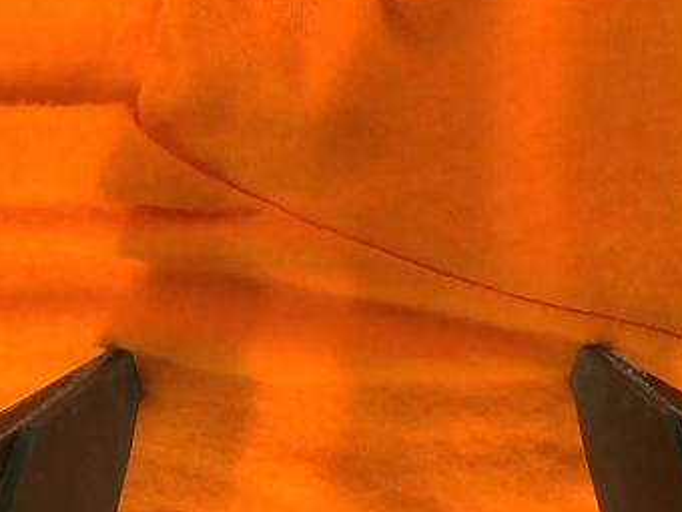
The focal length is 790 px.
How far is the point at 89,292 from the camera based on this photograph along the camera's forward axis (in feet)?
0.484

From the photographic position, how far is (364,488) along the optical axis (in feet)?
0.518

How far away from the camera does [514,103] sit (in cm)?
13.7

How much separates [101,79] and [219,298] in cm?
4.4

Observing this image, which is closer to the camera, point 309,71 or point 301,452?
point 309,71

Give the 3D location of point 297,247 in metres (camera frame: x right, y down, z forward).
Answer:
(-0.008, -0.001, 0.144)

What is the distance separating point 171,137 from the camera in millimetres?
139

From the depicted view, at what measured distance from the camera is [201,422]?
0.155 metres

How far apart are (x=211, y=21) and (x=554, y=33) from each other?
0.059 m

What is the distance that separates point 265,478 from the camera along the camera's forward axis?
0.157m

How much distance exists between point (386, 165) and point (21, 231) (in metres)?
0.067

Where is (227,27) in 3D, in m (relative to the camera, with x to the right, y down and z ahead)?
(-0.019, -0.039, 0.134)

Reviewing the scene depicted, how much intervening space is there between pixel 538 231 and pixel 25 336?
3.85 inches

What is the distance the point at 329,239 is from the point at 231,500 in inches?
2.30

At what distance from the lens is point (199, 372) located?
0.152 meters

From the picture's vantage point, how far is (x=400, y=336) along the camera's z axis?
0.148m

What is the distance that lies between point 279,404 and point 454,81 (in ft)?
0.228

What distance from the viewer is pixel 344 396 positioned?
0.500 ft

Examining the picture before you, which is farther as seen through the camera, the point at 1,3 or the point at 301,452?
the point at 301,452

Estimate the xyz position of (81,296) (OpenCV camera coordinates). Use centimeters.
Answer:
(-4.8, 0.8, 14.8)
